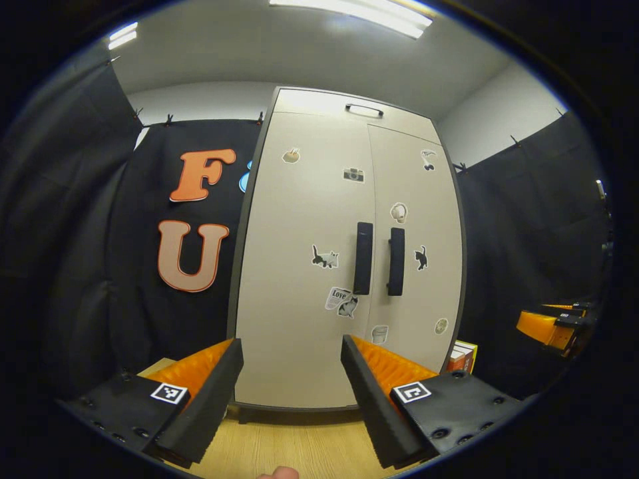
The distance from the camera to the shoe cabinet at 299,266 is 38.7 centimeters.
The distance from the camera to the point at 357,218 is 42.5 centimeters.
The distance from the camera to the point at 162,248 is 71.3 centimeters.
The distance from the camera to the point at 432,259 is 44.2 centimeters.
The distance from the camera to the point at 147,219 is 72.1 centimeters.
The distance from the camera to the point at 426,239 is 44.7 centimeters.
